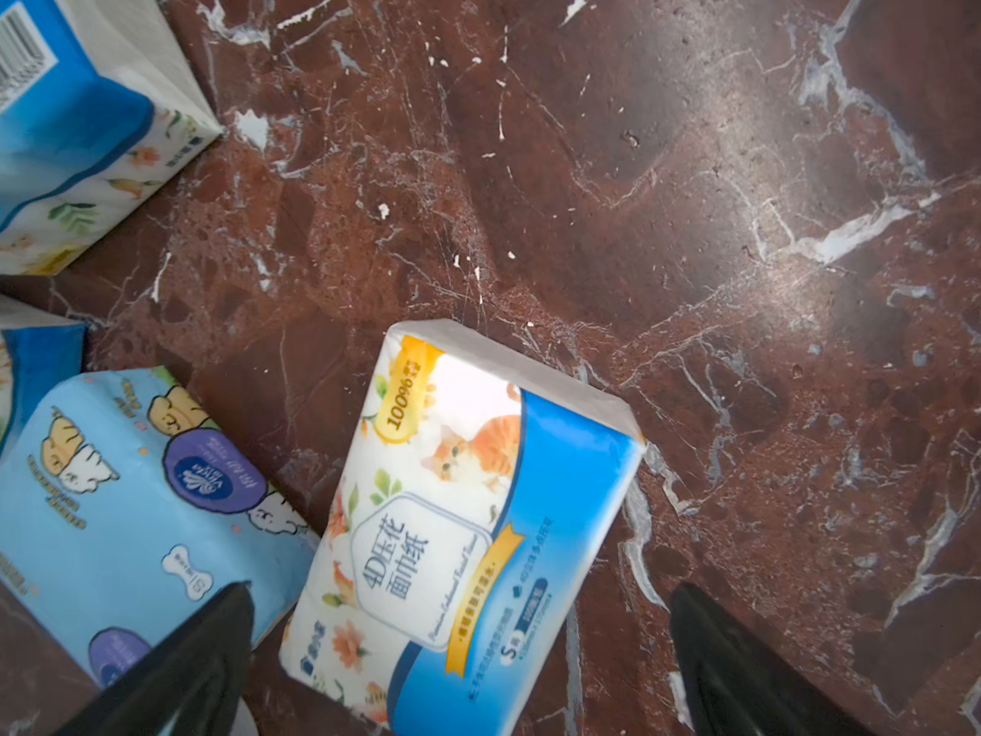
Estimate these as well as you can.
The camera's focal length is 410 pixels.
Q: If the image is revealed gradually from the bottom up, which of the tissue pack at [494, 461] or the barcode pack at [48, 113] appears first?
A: the tissue pack
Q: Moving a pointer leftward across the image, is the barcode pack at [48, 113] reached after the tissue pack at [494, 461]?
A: yes
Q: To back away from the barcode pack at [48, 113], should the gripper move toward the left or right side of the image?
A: right
